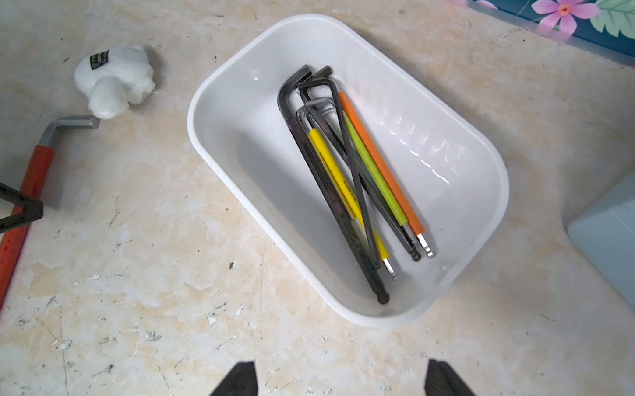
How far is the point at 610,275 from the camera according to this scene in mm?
230

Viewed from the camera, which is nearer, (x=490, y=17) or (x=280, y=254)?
(x=280, y=254)

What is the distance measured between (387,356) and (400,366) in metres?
0.01

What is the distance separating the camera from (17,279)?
0.939 ft

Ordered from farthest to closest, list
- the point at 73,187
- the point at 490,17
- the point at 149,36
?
the point at 149,36, the point at 490,17, the point at 73,187

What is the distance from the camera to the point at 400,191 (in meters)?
0.27

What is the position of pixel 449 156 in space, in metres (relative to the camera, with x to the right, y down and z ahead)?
(0.115, -0.033, 0.255)

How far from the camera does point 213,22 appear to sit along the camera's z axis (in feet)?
1.23

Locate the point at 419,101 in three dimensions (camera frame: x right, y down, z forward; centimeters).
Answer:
(8.6, -7.5, 24.8)

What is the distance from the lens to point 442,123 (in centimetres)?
24.1

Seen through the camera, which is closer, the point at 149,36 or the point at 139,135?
the point at 139,135

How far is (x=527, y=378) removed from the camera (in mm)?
220

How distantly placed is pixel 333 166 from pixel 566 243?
21.6 centimetres

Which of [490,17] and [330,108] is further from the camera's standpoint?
[490,17]

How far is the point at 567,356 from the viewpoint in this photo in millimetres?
222

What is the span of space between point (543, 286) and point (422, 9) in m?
0.31

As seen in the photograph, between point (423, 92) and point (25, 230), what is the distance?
39.1cm

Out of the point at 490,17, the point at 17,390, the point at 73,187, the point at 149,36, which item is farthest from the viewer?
the point at 149,36

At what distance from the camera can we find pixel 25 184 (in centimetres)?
30.4

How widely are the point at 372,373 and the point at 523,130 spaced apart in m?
0.26

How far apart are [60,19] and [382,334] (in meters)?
0.52

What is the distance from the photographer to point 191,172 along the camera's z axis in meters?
0.31

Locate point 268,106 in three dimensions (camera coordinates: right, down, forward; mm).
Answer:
(-51, -90, 319)
